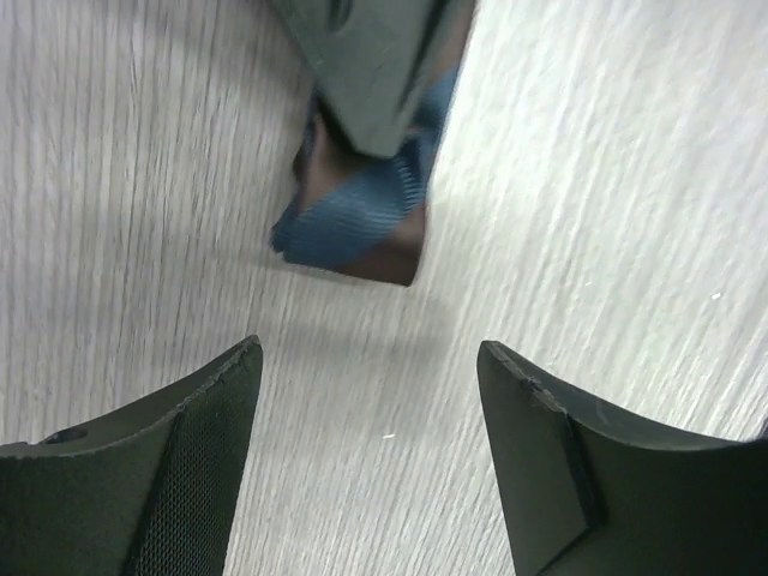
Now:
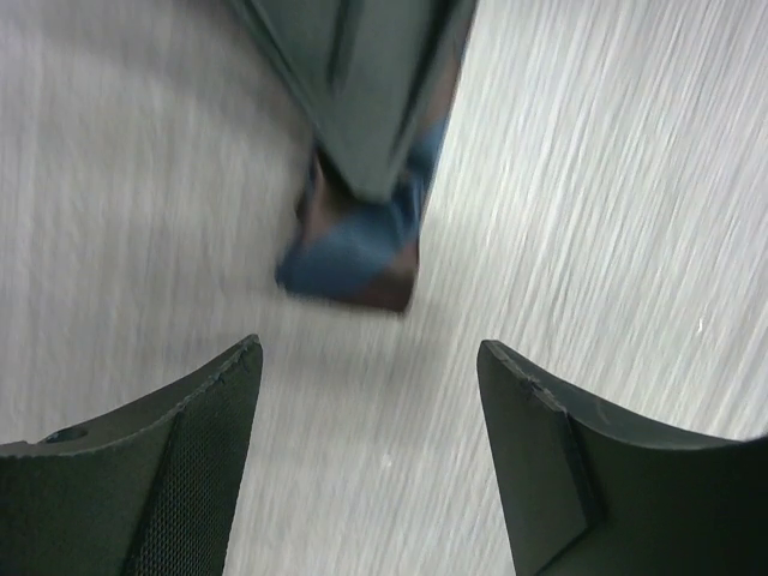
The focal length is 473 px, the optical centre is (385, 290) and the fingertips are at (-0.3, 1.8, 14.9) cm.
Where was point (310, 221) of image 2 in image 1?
[308, 180]
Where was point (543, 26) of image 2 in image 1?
out of view
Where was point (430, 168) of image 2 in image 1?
[439, 124]
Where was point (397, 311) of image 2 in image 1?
[402, 279]
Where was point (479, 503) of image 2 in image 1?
[483, 476]
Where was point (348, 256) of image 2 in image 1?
[350, 220]
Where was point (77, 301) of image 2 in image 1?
[55, 265]
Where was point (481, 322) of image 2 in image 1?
[490, 291]
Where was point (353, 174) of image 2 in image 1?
[356, 128]
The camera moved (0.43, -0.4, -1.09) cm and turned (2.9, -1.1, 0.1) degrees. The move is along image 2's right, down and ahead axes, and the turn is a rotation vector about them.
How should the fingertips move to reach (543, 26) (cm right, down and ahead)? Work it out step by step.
In image 1: out of view, so can't triangulate
Estimated depth ≈ 15.8 cm
Right of the camera = (x − centre x) × depth / focal length = (543 − 385) × 15.8 / 473 = 5.3 cm
Down from the camera = (y − centre y) × depth / focal length = (26 − 290) × 15.8 / 473 = -8.8 cm
From the fingertips = (right, down, depth) − fingertips = (5.3, -8.8, 15.8) − (-0.3, 1.8, 14.9) = (5.6, -10.6, 0.9) cm
Between the fingers? no
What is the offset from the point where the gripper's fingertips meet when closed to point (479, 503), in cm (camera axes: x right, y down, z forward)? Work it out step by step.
In image 1: (483, 476)
Lens distortion: small
With the camera's turn undone = (483, 476) rotated by (-2.9, 1.1, -0.1) degrees = (495, 505)
Parallax in x = 495 − 479 = 16 px
Pixels from centre = 495 − 385 = 110 px
Depth = (focal length × move right − pixels from centre × move ahead) / parallax = (473 × 0.43 − 110 × (-1.09)) / 16 = (203.39 − (-119.9)) / 16 = 323.29 / 16 = 20.2 cm
Right of the camera = (x − centre x) × depth / focal length = (479 − 385) × 20.2 / 473 = 4.0 cm
Down from the camera = (y − centre y) × depth / focal length = (503 − 290) × 20.2 / 473 = 9.1 cm
From the fingertips = (right, down, depth) − fingertips = (4.0, 9.1, 20.2) − (-0.3, 1.8, 14.9) = (4.3, 7.3, 5.3) cm
Between the fingers? no
